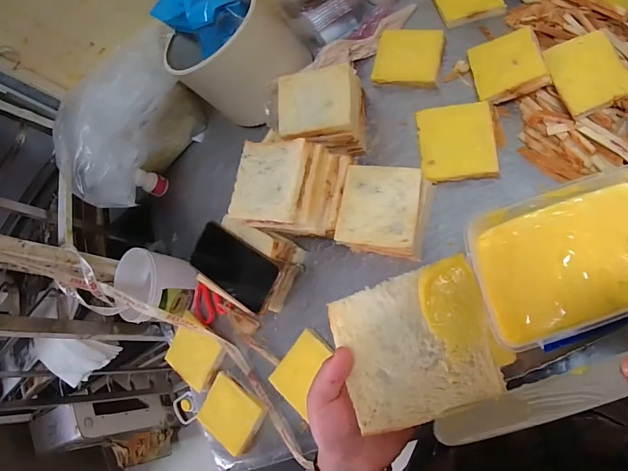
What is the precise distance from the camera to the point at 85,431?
3.760 feet

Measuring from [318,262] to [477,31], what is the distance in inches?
18.49

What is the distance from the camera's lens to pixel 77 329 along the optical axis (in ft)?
2.486

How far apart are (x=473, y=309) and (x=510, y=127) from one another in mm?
392

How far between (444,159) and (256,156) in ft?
0.849

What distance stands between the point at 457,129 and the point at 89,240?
71.3 centimetres

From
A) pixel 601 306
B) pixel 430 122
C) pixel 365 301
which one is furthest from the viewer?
pixel 430 122

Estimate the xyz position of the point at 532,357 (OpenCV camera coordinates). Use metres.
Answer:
(0.282, 0.156, 0.471)

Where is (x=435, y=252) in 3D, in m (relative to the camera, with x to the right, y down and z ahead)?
(0.167, 0.023, 0.561)

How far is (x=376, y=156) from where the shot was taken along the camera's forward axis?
0.635 metres

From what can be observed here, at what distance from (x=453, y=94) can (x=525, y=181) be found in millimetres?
180

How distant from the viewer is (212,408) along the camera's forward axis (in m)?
0.656

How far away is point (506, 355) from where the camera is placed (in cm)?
47.5

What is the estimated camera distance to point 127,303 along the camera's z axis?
0.638 metres

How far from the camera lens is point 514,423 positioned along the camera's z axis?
0.217 metres

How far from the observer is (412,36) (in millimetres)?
616

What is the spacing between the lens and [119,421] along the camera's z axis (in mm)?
1289

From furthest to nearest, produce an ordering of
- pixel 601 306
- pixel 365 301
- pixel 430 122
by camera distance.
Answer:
pixel 430 122
pixel 601 306
pixel 365 301

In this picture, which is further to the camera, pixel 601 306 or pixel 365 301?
pixel 601 306

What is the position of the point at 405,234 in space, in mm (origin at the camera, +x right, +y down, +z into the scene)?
(114, -2, 515)

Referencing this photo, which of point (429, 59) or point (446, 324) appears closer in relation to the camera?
point (446, 324)

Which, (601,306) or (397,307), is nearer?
(397,307)

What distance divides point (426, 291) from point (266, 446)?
467mm
